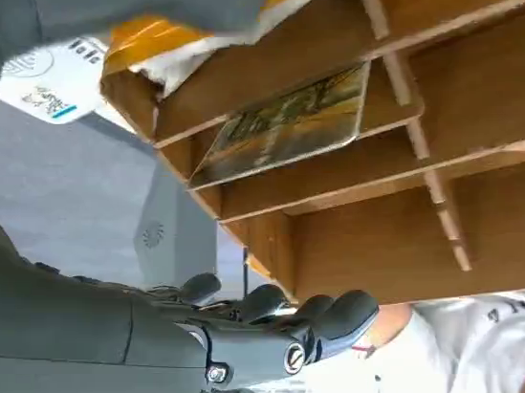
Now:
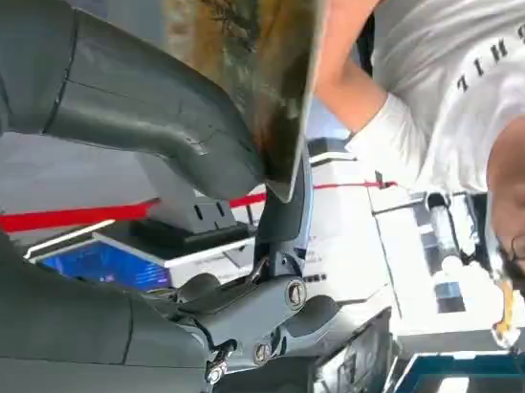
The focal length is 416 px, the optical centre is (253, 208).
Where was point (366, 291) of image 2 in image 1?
out of view
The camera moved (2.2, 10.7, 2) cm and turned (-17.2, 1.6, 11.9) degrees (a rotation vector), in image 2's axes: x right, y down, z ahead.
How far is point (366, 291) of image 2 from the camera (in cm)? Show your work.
Same point in image 1: out of view, so can't triangulate
Depth by eye ≈ 585.9 cm
